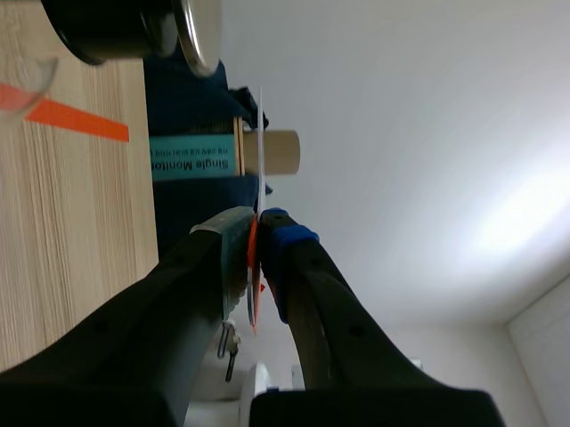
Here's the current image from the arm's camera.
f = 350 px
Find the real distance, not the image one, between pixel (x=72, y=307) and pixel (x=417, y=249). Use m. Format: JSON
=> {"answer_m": 1.56}
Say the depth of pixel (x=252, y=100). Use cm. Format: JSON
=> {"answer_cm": 61}
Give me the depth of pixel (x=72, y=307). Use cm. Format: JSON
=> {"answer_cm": 28}
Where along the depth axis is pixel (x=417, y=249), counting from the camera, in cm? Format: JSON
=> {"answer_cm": 163}
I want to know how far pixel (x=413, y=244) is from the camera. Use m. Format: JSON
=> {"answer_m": 1.59}
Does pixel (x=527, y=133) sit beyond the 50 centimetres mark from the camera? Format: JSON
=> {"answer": true}
